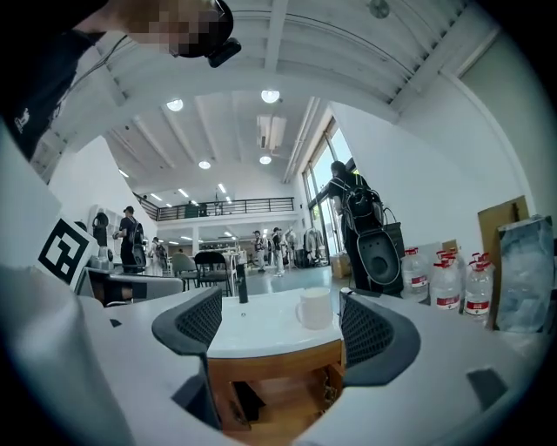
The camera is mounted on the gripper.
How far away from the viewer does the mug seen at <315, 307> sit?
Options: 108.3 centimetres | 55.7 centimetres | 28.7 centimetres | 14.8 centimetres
28.7 centimetres
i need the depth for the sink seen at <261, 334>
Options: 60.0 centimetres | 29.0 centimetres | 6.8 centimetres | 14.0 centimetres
29.0 centimetres
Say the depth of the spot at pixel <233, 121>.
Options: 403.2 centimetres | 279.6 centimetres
403.2 centimetres
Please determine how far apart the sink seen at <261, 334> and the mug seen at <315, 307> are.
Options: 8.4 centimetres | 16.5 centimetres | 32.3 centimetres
16.5 centimetres
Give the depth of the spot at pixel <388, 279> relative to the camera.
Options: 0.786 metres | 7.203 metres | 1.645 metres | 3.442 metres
0.786 metres
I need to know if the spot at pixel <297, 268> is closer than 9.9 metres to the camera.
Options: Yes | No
Yes
